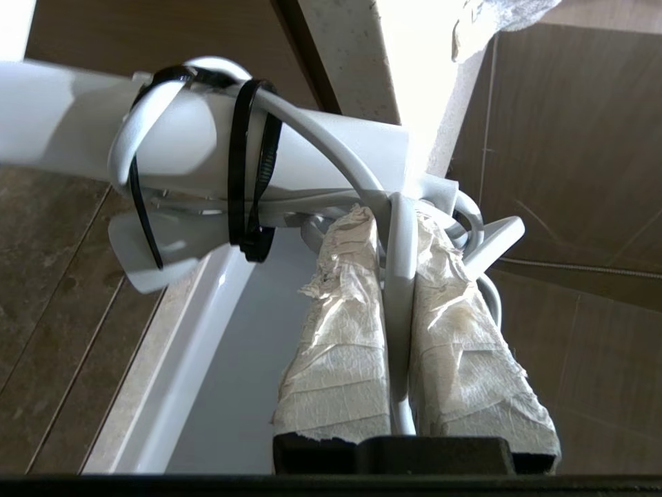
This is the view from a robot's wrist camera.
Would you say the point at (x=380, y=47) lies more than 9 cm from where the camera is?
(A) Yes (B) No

(A) Yes

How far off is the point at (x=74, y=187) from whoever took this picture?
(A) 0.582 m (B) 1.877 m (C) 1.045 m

(A) 0.582 m

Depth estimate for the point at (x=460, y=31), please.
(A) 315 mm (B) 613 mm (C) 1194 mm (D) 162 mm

(A) 315 mm

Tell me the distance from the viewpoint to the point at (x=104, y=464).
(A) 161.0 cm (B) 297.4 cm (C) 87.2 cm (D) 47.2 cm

(D) 47.2 cm

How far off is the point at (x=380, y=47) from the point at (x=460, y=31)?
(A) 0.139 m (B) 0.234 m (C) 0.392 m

(A) 0.139 m

